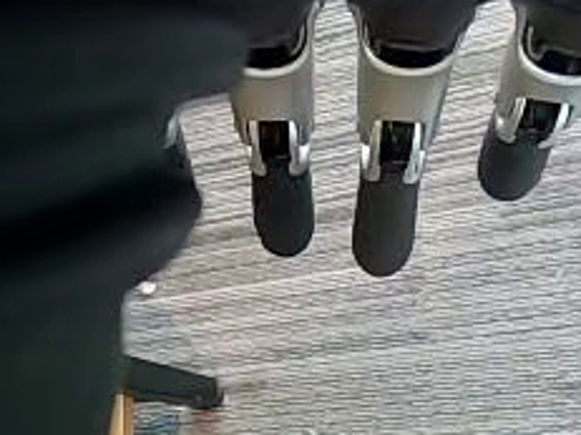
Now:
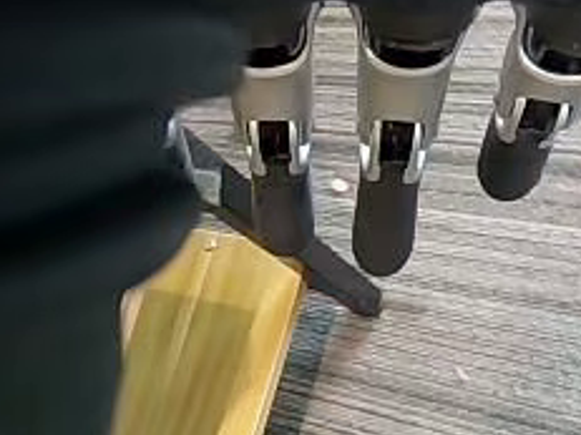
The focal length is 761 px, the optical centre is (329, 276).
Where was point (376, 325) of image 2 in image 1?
[222, 414]
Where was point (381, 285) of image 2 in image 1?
[218, 371]
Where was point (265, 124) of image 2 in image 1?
on the gripper
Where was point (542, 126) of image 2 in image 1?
on the gripper
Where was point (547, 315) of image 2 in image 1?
[376, 352]
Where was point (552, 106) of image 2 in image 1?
on the gripper
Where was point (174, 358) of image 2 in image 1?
out of view
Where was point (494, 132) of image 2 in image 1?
on the gripper
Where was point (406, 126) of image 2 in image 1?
on the gripper
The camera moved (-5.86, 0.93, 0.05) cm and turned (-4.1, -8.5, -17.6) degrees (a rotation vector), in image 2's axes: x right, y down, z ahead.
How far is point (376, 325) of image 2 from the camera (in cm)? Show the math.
Match in image 1: (222, 414)
Lens distortion: small
With the camera's turn undone = (222, 414) rotated by (4.1, 8.5, 17.6) degrees = (307, 337)
Shift in x = 307 − 376 = -69 px
Pixels from centre = 307 − 329 = -22 px
Depth = (focal length × move right − pixels from centre × move ahead) ÷ shift = (761 × (-5.86) − (-22) × 0.05) ÷ (-69) = (-4459.46 − (-1.1)) ÷ (-69) = -4458.36 ÷ (-69) = 64.6 cm
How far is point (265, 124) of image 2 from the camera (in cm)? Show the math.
Match in image 1: it moves with the camera, so can't triangulate
Depth by eye ≈ 13.7 cm
